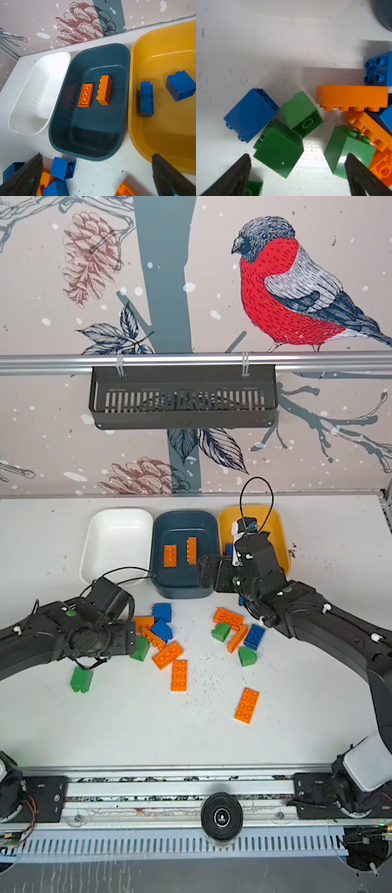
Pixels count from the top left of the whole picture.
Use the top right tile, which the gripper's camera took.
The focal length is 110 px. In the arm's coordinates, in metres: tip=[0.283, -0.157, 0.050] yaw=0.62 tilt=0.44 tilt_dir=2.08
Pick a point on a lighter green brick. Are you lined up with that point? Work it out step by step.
Lighter green brick: pixel (344, 144)
Where the gripper would land: (295, 152)
Offset right in the picture ≈ 0.048 m
Offset up in the picture ≈ 0.007 m
Picture right, in the arm's axes = (cos(yaw), sin(yaw)) = (cos(0.62), sin(0.62)) = (0.814, 0.581)
Picture up, in the arm's axes = (-sin(yaw), cos(yaw)) = (-0.581, 0.814)
Move = offset right × picture right + offset up × picture up = 0.048 × (0.814, 0.581) + 0.007 × (-0.581, 0.814) = (0.035, 0.034) m
Goal = tip + move = (0.283, -0.157) + (0.035, 0.034) = (0.318, -0.123) m
Distance to move = √(0.035² + 0.034²) = 0.049 m
Lined up (within 0.02 m)? 0.049 ≥ 0.02, so no
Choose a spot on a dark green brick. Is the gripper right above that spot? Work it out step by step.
Dark green brick: pixel (279, 149)
Where the gripper would land: (295, 152)
Offset right in the picture ≈ -0.015 m
Offset up in the picture ≈ 0.003 m
Picture right, in the arm's axes = (cos(yaw), sin(yaw)) = (cos(0.62), sin(0.62)) = (0.814, 0.581)
Picture up, in the arm's axes = (-sin(yaw), cos(yaw)) = (-0.581, 0.814)
Move = offset right × picture right + offset up × picture up = -0.015 × (0.814, 0.581) + 0.003 × (-0.581, 0.814) = (-0.014, -0.006) m
Goal = tip + move = (0.283, -0.157) + (-0.014, -0.006) = (0.269, -0.163) m
Distance to move = √((-0.014)² + (-0.006)²) = 0.015 m
Lined up (within 0.02 m)? 0.015 < 0.02, so yes
